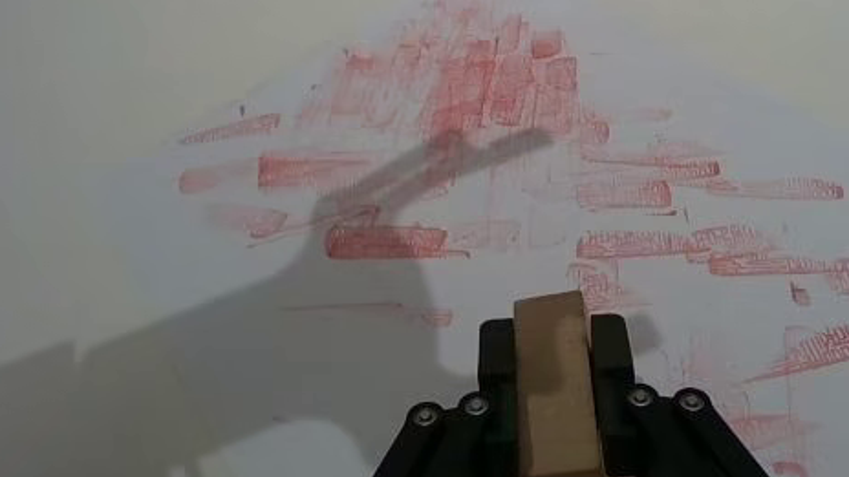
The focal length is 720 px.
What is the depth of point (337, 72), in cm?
30.0
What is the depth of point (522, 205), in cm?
23.9
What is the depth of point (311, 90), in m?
0.296
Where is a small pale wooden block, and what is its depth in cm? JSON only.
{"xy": [558, 423], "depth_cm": 14.9}
